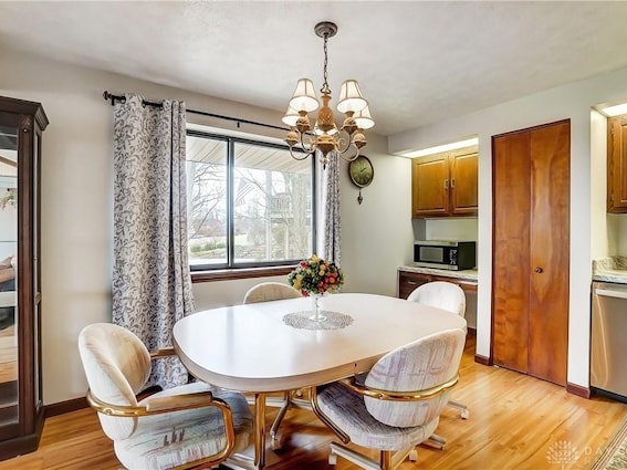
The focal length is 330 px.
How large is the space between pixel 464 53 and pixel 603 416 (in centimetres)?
274

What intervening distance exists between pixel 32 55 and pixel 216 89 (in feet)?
4.08

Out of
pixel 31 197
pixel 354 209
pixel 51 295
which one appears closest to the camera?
pixel 31 197

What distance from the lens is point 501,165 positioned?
3246 millimetres

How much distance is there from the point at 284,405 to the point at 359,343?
964 millimetres

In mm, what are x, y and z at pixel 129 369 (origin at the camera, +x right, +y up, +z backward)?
(-880, -648, -1606)

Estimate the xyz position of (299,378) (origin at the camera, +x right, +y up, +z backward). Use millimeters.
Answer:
(-54, -549, -1275)

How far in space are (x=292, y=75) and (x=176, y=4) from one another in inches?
39.9

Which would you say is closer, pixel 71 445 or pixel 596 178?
pixel 71 445

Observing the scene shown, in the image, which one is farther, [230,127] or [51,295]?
[230,127]

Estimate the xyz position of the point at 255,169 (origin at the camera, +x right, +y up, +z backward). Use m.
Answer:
(-0.60, 0.68, -3.48)

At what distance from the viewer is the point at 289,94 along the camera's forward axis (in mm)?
3023

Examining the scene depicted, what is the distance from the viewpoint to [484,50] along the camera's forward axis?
7.33 ft

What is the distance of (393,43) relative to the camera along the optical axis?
84.9 inches

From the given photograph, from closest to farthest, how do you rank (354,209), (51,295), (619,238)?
(51,295) < (619,238) < (354,209)

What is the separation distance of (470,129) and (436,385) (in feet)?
9.55

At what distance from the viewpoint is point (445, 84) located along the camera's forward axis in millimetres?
2797

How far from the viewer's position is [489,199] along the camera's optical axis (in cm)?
336

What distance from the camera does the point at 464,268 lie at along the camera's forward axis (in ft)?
12.9

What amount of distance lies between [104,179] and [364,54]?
7.05 ft

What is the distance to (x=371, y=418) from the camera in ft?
5.10

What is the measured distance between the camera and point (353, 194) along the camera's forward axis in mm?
4041

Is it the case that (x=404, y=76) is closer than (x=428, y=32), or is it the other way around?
(x=428, y=32)
